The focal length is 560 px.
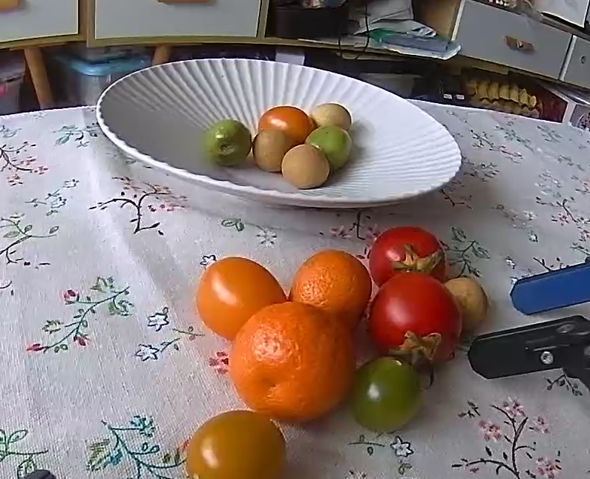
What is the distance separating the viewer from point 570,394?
224 millimetres

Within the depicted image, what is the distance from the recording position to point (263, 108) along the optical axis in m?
0.377

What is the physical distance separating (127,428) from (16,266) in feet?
0.352

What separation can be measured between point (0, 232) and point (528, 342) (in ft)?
0.809

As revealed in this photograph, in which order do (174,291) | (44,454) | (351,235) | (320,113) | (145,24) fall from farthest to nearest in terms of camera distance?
(145,24)
(320,113)
(351,235)
(174,291)
(44,454)

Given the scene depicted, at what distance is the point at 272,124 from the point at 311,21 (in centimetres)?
98.1

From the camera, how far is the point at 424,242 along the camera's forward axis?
0.808 feet

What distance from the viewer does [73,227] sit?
0.857ft

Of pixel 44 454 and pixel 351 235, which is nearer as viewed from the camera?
pixel 44 454

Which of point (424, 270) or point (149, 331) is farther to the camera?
point (424, 270)

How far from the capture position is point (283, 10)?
1171 mm

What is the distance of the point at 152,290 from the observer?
0.762ft

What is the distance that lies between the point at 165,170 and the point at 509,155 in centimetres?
34.6

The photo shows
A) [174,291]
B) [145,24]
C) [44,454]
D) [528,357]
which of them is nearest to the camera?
[44,454]

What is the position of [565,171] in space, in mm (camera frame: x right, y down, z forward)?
(252, -73, 471)

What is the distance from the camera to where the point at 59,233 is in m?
0.256

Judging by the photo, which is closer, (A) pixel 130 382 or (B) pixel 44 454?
(B) pixel 44 454

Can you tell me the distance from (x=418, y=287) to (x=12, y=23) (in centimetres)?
105.3

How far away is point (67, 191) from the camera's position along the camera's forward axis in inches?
11.25

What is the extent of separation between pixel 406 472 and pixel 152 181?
19.7 cm

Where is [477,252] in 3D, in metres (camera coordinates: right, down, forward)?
(0.103, 0.004, 0.303)

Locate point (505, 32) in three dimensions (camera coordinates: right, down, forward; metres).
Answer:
(0.602, -0.609, 1.421)

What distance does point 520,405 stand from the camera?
0.215 m
